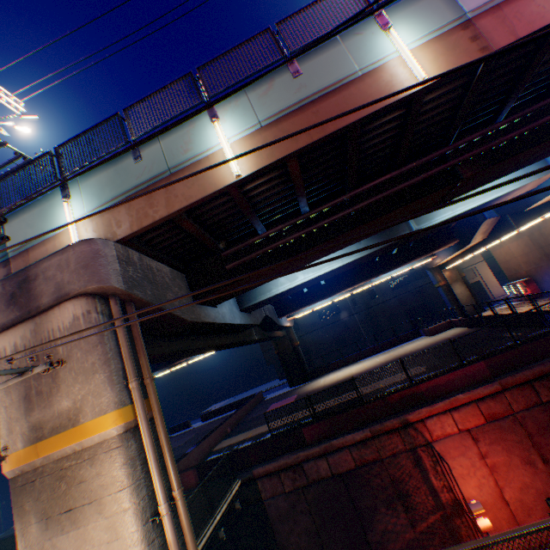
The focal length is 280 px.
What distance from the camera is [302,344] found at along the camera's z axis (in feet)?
152

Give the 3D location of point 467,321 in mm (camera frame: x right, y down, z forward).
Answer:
(18127, 4420, 25953)

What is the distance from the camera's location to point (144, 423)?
6.24 meters

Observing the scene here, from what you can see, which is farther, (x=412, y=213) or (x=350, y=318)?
(x=350, y=318)

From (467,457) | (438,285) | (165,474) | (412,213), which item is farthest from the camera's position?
(438,285)

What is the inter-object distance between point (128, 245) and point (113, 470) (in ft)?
18.1

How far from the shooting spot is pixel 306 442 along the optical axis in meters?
13.5

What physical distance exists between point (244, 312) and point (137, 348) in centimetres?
943

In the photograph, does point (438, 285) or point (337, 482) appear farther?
point (438, 285)

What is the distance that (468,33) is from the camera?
21.8 feet

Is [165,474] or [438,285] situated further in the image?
[438,285]

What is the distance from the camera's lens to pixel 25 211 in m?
8.48

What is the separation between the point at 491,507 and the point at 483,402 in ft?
13.5

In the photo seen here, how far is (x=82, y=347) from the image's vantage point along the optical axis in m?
6.36

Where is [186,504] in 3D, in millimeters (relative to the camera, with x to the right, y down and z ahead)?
(-2040, 5274, 6309)

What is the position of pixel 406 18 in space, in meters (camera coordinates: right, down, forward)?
(3.35, -6.55, 7.02)

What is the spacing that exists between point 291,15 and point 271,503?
746 inches

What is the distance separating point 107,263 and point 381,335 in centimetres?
4621

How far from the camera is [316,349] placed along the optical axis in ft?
149

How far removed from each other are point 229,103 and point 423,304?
157ft

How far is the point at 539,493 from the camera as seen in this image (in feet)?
36.9

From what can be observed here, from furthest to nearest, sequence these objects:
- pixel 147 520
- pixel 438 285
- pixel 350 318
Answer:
pixel 350 318, pixel 438 285, pixel 147 520

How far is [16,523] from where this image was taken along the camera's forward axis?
5.99 m
